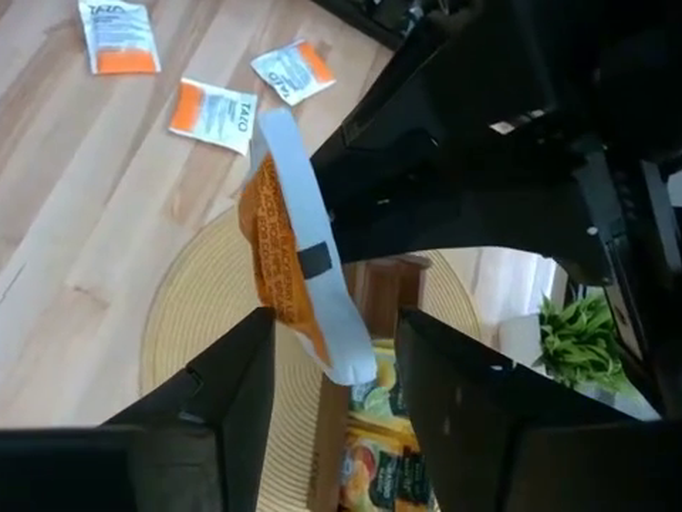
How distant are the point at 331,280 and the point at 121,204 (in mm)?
372

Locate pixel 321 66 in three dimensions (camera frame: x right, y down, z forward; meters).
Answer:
(-0.023, -0.222, 0.538)

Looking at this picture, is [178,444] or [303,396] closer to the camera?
[178,444]

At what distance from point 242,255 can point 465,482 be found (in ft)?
1.27

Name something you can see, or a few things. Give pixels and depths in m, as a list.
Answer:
- white-and-orange tea sachet (301, 255): 0.099 m

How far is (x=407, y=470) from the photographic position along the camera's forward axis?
0.40m

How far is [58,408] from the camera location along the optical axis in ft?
1.17

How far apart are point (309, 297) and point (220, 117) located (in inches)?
16.24

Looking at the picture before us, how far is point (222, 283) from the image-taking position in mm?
434

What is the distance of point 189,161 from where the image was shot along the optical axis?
1.467ft

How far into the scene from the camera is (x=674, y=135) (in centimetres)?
9.3

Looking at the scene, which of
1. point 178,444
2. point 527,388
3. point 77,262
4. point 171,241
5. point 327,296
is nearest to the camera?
point 178,444

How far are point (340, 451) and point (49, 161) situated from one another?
36.4cm

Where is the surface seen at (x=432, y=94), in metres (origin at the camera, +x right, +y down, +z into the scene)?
(0.019, -0.034, 0.098)

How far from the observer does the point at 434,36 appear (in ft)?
0.33

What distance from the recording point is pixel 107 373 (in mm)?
377

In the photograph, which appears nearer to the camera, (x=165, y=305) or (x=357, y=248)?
(x=357, y=248)

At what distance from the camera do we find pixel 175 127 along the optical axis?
445 mm
